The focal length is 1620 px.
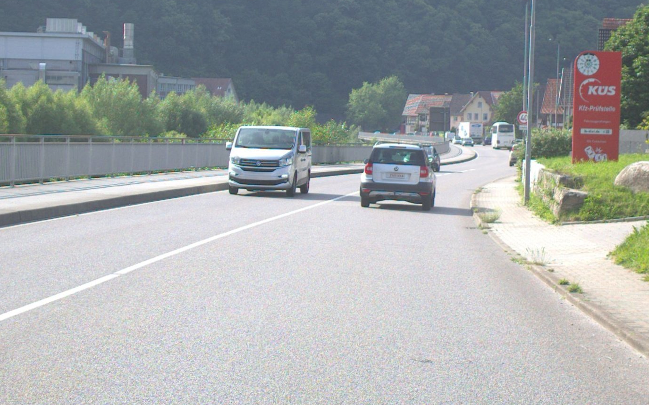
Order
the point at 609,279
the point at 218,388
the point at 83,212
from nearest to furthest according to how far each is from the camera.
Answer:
the point at 218,388
the point at 609,279
the point at 83,212

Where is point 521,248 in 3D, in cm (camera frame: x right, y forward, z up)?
(292, 2405, -68)

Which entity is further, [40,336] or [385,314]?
[385,314]

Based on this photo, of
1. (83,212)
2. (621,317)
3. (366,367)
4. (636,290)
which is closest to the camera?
(366,367)

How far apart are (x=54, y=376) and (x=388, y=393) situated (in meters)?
2.02

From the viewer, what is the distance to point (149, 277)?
16.8 meters

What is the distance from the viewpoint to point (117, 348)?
11.3 m

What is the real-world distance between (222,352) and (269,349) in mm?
406

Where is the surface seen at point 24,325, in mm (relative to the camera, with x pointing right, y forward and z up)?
(-2288, 12336, -932)

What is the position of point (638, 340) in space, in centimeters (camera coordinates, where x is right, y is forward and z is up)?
(249, 1289, -108)

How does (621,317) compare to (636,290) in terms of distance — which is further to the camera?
(636,290)

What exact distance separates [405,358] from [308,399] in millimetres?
2027

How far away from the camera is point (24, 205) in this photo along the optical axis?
2760 centimetres

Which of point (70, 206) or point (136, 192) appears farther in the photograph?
point (136, 192)

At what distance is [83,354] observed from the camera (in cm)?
1085

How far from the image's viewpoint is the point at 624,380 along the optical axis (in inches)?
412

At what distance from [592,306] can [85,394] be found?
7587 mm

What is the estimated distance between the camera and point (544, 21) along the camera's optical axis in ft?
137

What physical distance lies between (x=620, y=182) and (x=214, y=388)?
23.9 metres

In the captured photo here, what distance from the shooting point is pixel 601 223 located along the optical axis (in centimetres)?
2950

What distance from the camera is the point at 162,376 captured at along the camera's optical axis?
995 centimetres

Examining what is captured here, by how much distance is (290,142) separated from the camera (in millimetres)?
45373

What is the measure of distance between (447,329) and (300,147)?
106 ft
